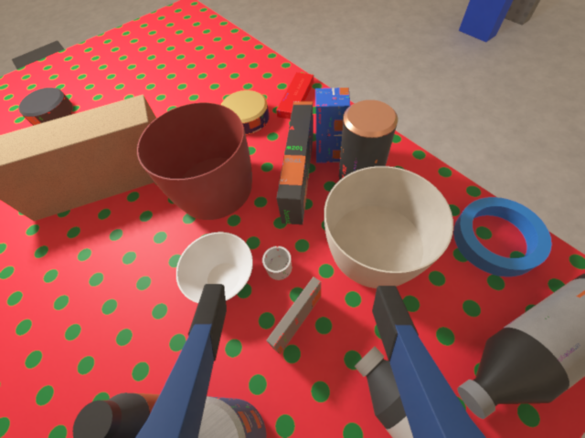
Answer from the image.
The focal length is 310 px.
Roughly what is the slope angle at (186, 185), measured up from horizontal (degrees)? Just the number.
89
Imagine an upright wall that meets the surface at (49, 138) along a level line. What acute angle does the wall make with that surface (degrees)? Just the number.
90
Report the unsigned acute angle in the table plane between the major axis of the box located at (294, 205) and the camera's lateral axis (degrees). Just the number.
83
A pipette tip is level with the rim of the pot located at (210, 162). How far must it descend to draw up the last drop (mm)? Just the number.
104
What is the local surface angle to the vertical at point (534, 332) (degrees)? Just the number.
54
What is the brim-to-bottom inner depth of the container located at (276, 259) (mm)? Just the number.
24
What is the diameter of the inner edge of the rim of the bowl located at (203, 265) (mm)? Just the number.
90
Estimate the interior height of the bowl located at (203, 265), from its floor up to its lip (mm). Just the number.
42
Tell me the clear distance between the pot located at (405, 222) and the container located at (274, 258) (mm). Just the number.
50
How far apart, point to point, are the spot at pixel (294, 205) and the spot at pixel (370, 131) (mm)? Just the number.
130
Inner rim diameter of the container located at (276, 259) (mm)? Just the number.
32
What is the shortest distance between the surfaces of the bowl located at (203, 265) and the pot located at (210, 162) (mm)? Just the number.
42
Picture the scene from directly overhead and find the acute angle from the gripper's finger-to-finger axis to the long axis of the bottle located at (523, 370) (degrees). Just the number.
29
